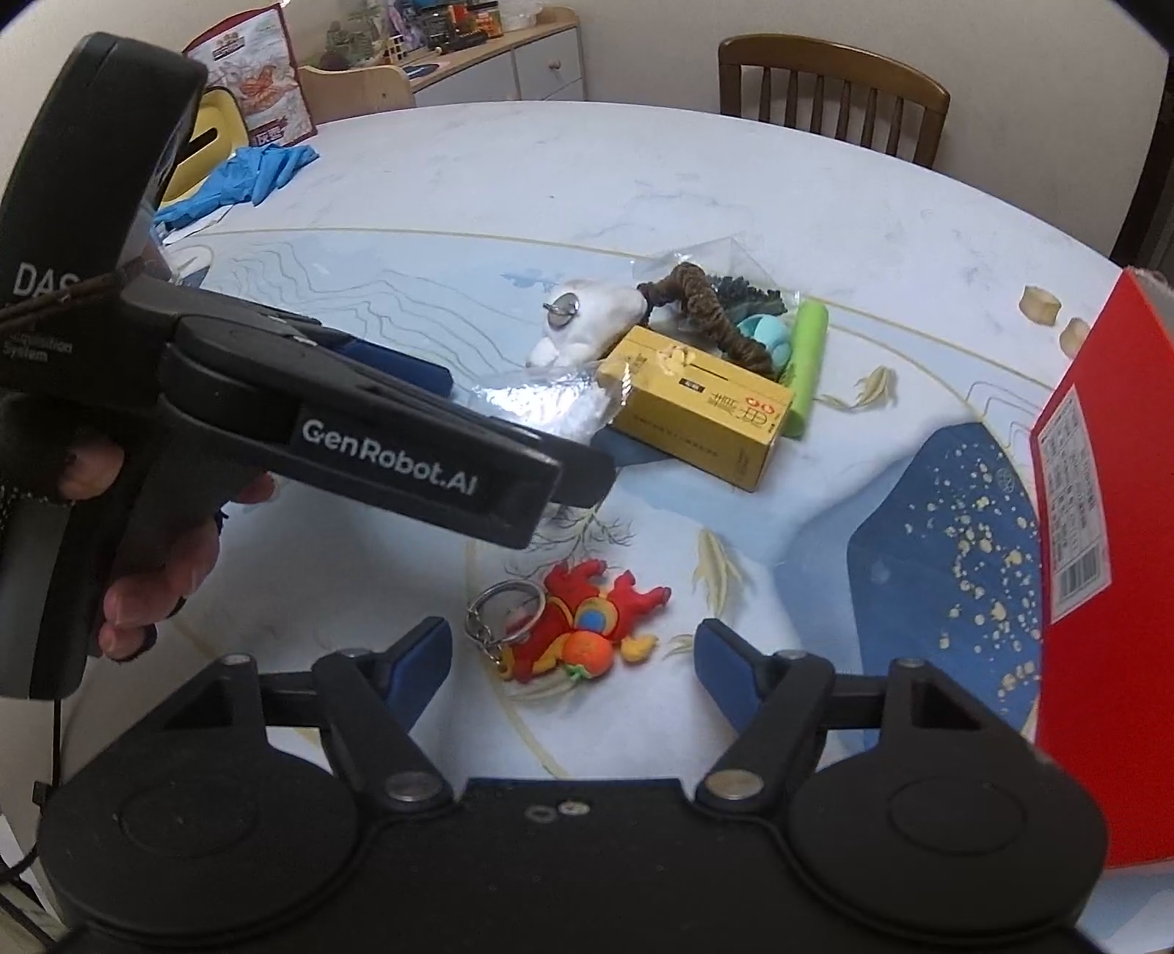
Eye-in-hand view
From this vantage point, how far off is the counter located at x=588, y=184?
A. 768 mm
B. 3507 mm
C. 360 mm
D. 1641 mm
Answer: C.
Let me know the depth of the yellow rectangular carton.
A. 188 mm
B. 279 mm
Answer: A.
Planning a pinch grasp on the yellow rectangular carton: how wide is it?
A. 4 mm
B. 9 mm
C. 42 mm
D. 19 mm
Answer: C.
